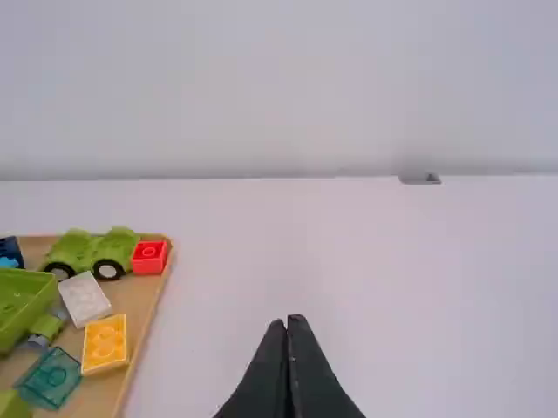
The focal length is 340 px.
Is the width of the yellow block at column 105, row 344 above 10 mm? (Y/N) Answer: Y
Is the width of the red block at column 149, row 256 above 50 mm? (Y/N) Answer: N
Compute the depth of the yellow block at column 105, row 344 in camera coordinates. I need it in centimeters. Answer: Roughly 27 cm from the viewpoint.
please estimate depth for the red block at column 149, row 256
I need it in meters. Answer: The depth is 0.36 m.
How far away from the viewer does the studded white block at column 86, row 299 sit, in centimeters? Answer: Somewhere near 32 cm.
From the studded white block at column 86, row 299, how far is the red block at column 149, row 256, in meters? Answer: Approximately 0.07 m.
